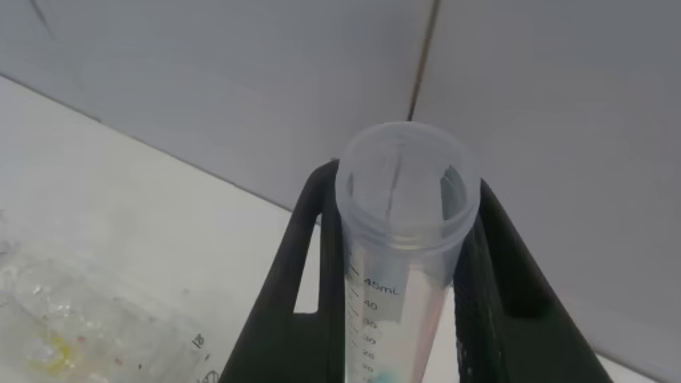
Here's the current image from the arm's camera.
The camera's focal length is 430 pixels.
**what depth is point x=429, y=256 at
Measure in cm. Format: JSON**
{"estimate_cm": 9.8}

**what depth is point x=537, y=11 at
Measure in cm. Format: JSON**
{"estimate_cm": 22.1}

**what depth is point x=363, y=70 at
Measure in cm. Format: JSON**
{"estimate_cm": 30.7}

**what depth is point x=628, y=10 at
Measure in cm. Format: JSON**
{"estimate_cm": 20.1}

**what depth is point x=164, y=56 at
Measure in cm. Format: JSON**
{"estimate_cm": 41.1}

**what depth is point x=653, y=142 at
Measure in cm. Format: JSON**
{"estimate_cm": 23.9}

